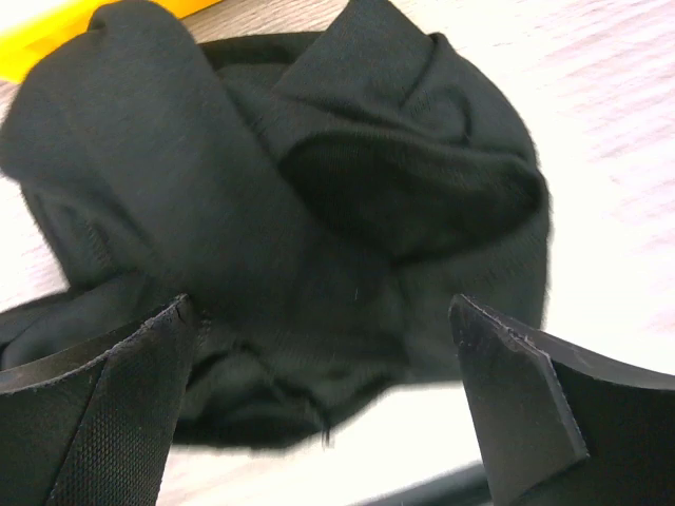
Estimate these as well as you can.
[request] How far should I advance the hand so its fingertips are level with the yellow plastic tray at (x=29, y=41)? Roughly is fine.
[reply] About 3 inches, forward only.
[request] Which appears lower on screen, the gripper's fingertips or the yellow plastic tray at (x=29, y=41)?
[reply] In the shot, the gripper's fingertips appear lower than the yellow plastic tray at (x=29, y=41).
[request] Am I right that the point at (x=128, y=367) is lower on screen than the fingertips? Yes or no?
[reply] Yes.
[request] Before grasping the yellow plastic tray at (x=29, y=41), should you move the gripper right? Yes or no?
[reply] no
